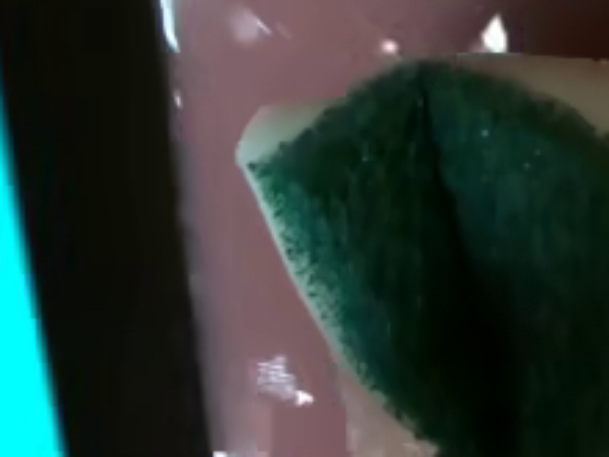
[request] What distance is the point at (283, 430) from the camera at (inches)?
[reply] about 8.1 in
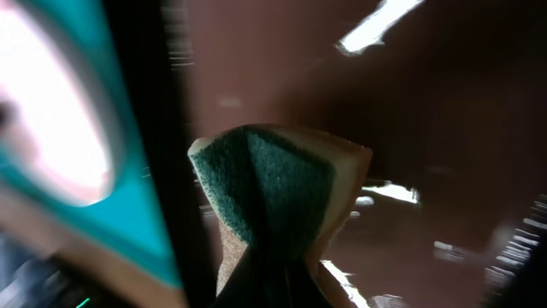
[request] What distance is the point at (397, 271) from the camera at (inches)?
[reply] about 6.1 in
